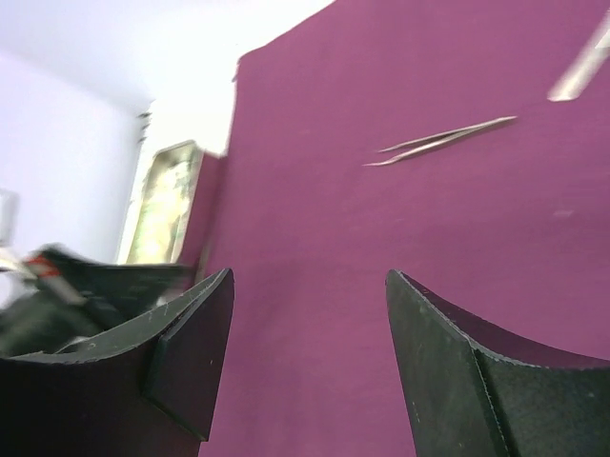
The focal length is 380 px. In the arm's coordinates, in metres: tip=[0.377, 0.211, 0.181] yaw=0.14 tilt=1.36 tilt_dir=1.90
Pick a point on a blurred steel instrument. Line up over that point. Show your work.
Blurred steel instrument: at (580, 71)
Where the gripper would land: (463, 329)
Gap right in the image ≈ 0.110 m
Gap up in the image ≈ 0.157 m
Image right, in the arm's axes = (cos(yaw), sin(yaw)) = (cos(0.14), sin(0.14)) = (0.990, 0.140)
Image up, in the arm's axes = (-sin(yaw), cos(yaw)) = (-0.140, 0.990)
Move = gap right × image right + gap up × image up = 0.110 × (0.990, 0.140) + 0.157 × (-0.140, 0.990) = (0.087, 0.171) m
Target = tip + move = (0.377, 0.211) + (0.087, 0.171) = (0.464, 0.382) m
Length of the move = √(0.087² + 0.171²) = 0.192 m
Already lined up (within 0.02 m)? 0.192 ≥ 0.02, so no
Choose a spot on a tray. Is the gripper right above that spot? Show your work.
Tray: at (167, 201)
Where the gripper would land: (463, 329)
Gap right in the image ≈ -0.365 m
Gap up in the image ≈ 0.211 m
Image right, in the arm's axes = (cos(yaw), sin(yaw)) = (cos(0.14), sin(0.14)) = (0.990, 0.140)
Image up, in the arm's axes = (-sin(yaw), cos(yaw)) = (-0.140, 0.990)
Move = gap right × image right + gap up × image up = -0.365 × (0.990, 0.140) + 0.211 × (-0.140, 0.990) = (-0.391, 0.158) m
Target = tip + move = (0.377, 0.211) + (-0.391, 0.158) = (-0.014, 0.369) m
Length of the move = √((-0.391)² + 0.158²) = 0.422 m
Lined up (within 0.02 m)? 0.422 ≥ 0.02, so no
